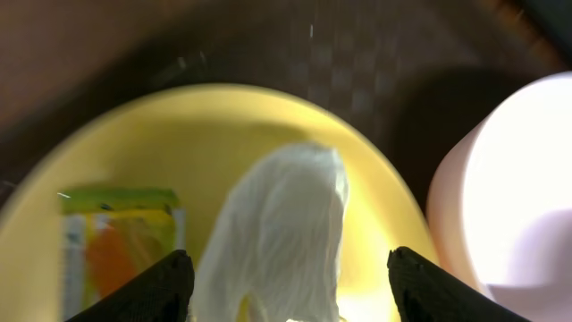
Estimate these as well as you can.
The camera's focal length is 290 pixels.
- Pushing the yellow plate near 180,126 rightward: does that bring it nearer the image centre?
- yes
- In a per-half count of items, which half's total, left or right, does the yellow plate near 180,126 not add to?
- right
